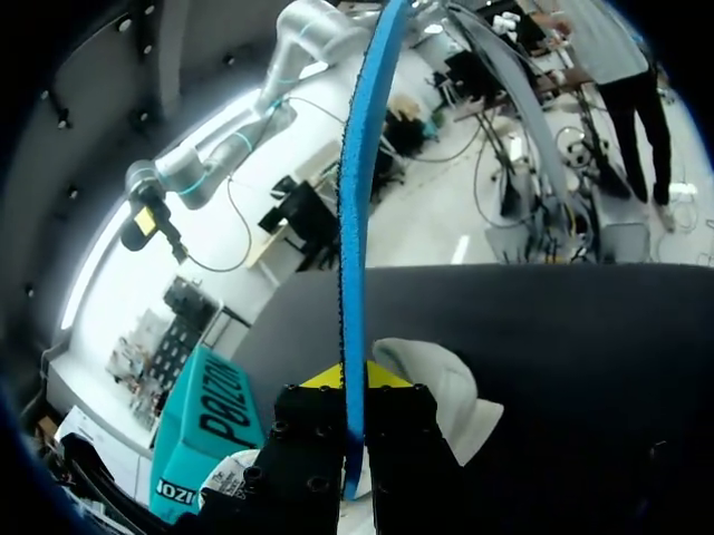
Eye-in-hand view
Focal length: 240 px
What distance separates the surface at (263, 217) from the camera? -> Approx. 105.9 inches
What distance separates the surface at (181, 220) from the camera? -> Approx. 89.8 inches
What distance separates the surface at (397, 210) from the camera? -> Approx. 101.3 inches
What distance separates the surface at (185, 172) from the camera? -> Approx. 16.1 inches
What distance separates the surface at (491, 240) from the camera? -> Approx. 36.2 inches
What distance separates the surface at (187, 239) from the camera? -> Approx. 91.9 inches
